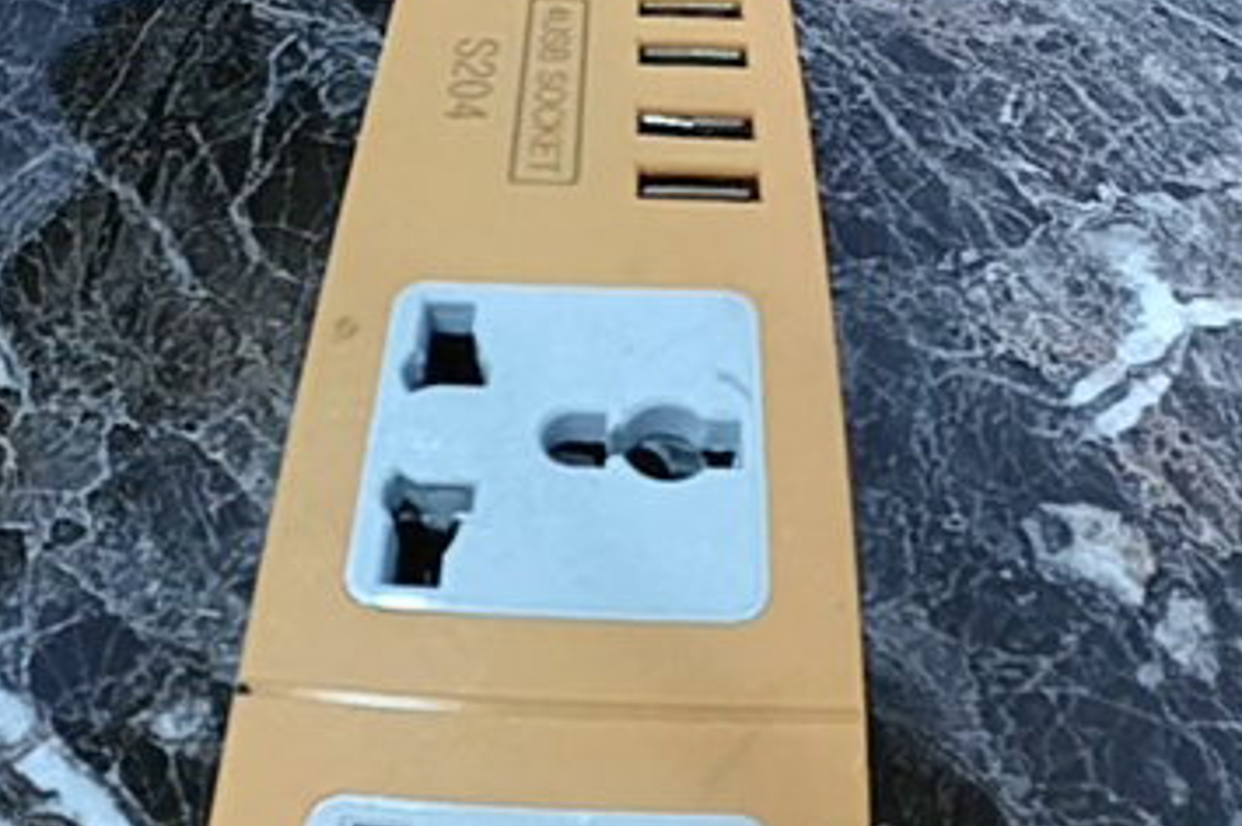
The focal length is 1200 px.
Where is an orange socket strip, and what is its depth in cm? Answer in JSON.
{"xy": [586, 131], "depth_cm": 12.5}
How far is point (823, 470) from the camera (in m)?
0.098
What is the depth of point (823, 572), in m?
0.092
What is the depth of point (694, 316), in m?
0.109
